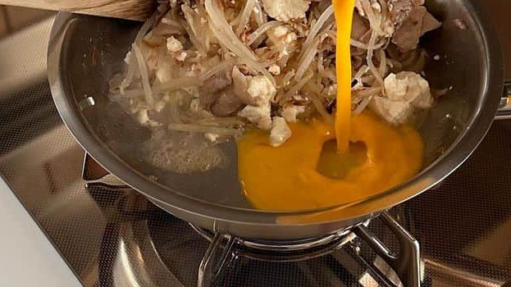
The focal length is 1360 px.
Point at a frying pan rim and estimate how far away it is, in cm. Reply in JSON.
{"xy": [295, 216], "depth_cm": 67.1}
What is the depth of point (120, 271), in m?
0.737
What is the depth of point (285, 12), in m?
0.782
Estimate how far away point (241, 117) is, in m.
0.777
